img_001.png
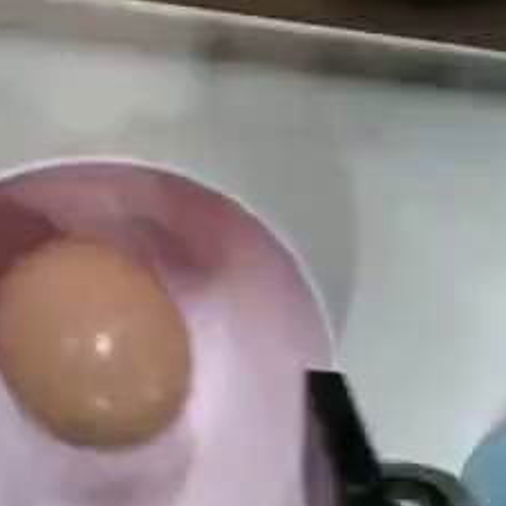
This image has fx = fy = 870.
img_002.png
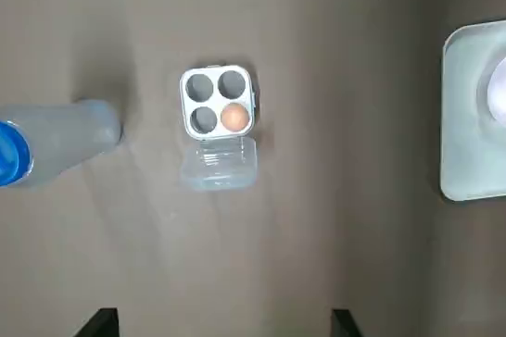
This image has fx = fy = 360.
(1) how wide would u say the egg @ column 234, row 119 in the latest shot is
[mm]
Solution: To grasp the egg @ column 234, row 119 in the latest shot, the gripper must open about 39 millimetres.
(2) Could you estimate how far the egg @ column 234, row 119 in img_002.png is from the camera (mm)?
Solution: The egg @ column 234, row 119 in img_002.png appears at a camera distance of 520 millimetres.
